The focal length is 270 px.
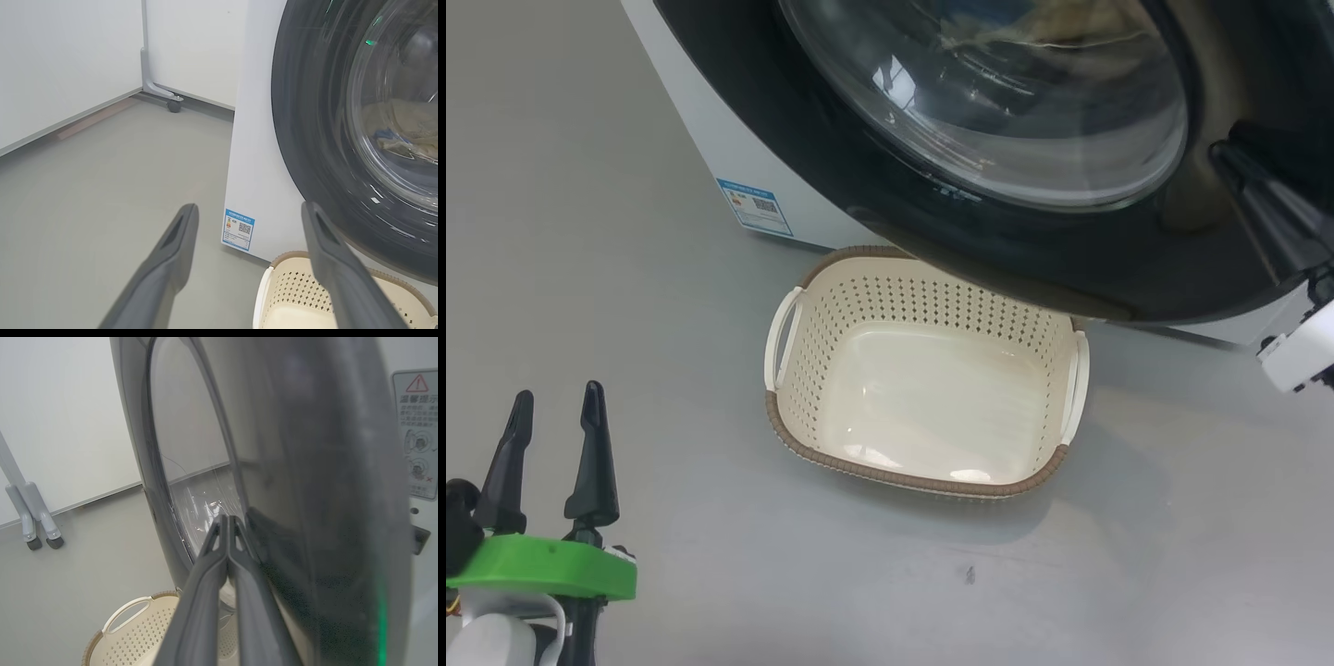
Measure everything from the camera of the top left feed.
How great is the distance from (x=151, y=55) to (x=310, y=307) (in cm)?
105.7

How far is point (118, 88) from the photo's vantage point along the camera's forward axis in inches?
41.80

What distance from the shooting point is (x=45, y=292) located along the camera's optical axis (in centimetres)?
48.5

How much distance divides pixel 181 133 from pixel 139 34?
1.468ft

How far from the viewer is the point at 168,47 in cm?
105.2

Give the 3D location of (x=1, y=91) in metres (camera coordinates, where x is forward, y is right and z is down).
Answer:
(0.698, -0.553, -0.185)

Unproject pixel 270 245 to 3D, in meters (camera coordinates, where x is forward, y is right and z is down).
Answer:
(0.514, 0.102, 0.160)

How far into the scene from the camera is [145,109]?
107.9 cm

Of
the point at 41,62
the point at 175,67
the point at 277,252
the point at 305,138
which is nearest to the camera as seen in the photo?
the point at 305,138

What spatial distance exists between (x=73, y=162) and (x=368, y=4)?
0.778 m

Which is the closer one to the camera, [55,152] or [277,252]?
[277,252]

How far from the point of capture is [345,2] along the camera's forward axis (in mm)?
253

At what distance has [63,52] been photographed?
31.84 inches

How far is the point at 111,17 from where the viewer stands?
905 mm

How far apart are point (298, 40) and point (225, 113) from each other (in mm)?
836

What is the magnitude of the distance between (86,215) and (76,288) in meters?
0.178

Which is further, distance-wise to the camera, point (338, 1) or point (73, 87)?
point (73, 87)

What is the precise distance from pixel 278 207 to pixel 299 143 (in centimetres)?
14.7

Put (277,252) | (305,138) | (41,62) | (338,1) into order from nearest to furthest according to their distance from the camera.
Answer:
(338,1) < (305,138) < (277,252) < (41,62)

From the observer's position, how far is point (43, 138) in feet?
2.758

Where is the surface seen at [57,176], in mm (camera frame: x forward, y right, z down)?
(723, -418, 30)

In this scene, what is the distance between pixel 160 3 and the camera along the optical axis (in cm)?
98.0

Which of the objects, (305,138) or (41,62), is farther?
(41,62)
